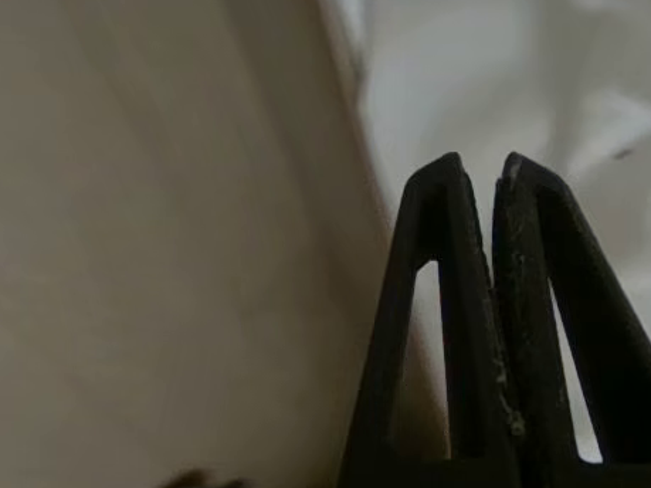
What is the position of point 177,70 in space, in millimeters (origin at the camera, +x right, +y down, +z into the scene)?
(-137, -165, 884)

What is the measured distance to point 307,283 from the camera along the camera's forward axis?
1.221 m

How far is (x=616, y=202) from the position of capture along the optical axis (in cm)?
37.2

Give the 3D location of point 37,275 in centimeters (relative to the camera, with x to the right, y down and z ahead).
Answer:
(-27.4, 3.0, 91.6)

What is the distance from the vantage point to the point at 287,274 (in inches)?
46.69

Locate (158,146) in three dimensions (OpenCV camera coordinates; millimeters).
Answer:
(-162, -97, 925)

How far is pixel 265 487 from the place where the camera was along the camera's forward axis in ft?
4.838

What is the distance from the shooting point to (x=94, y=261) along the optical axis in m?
0.954

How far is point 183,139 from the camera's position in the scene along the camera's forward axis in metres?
0.939

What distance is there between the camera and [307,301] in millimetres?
1248

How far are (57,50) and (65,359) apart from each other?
0.364 metres

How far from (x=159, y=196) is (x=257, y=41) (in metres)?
0.202

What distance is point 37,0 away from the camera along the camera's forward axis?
0.749 meters

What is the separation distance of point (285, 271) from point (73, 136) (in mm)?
395

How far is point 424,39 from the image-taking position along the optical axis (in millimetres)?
434

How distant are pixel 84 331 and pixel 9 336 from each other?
0.277ft

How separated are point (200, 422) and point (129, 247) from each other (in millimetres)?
362
